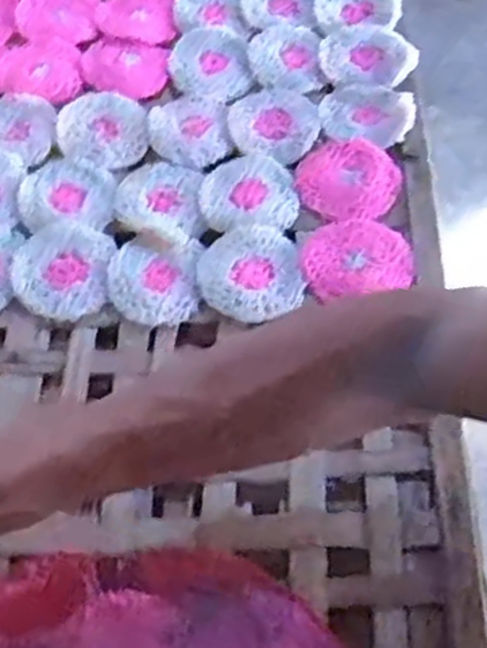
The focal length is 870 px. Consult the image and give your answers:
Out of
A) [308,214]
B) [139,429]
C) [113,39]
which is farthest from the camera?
[113,39]

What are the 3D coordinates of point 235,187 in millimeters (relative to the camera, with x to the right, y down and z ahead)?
(-6, -107, 674)

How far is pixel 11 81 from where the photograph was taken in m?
0.709

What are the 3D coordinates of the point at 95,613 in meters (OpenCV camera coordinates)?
(-0.084, 0.164, 0.497)

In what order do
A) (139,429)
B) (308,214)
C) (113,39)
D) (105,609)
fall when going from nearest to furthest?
(139,429)
(105,609)
(308,214)
(113,39)

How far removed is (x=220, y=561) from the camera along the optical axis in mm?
520

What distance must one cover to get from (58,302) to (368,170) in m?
0.262

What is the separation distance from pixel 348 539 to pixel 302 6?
48.1cm

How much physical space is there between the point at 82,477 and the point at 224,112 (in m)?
0.370

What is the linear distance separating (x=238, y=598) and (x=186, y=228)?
0.891 feet

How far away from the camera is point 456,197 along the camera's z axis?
1919 millimetres

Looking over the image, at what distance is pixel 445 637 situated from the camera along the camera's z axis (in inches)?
19.84

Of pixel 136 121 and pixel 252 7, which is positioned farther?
pixel 252 7

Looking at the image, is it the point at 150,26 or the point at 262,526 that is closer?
the point at 262,526

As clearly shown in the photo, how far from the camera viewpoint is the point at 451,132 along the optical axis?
6.396 feet

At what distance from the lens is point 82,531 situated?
0.537m

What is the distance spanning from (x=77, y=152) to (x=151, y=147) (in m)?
0.060

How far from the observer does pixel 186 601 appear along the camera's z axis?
0.504m

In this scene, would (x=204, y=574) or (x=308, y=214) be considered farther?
(x=308, y=214)

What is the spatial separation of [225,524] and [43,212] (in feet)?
0.909

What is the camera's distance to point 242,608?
19.71 inches

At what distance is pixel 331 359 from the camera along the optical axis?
1.406 ft

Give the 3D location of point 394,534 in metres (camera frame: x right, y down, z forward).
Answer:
(0.090, 0.125, 0.534)
